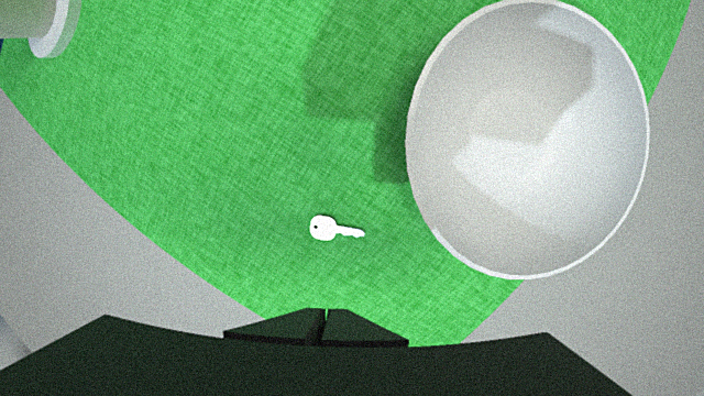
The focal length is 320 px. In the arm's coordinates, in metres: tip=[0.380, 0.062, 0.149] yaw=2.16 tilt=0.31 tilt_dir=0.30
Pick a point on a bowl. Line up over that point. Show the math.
Bowl: pixel (527, 139)
Going straight down, the gripper lands at: (347, 233)
Offset right in the image: about 0.126 m
Offset up in the image: about 0.078 m
Image right, in the arm's axes = (cos(yaw), sin(yaw)) = (cos(2.16), sin(2.16)) = (-0.556, 0.831)
Image up, in the arm's axes = (-sin(yaw), cos(yaw)) = (-0.831, -0.556)
Move = offset right * image right + offset up * image up = 0.126 * (-0.556, 0.831) + 0.078 * (-0.831, -0.556) = (-0.135, 0.061) m
Target = tip + move = (0.380, 0.062) + (-0.135, 0.061) = (0.245, 0.123) m
Distance to move = sqrt((-0.135)^2 + 0.061^2) = 0.148 m
Lined up before the move (within 0.02 m)? 0.148 >= 0.02, so no
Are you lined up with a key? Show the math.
Key: pixel (331, 228)
Going straight down, the gripper lands at: (347, 233)
Offset right in the image: about -0.011 m
Offset up in the image: about 0.006 m
Image right, in the arm's axes = (cos(yaw), sin(yaw)) = (cos(2.16), sin(2.16)) = (-0.556, 0.831)
Image up, in the arm's axes = (-sin(yaw), cos(yaw)) = (-0.831, -0.556)
Move = offset right * image right + offset up * image up = -0.011 * (-0.556, 0.831) + 0.006 * (-0.831, -0.556) = (0.001, -0.012) m
Target = tip + move = (0.380, 0.062) + (0.001, -0.012) = (0.381, 0.050) m
Distance to move = sqrt(0.001^2 + (-0.012)^2) = 0.012 m
Lined up (within 0.02 m)? 0.012 < 0.02, so yes
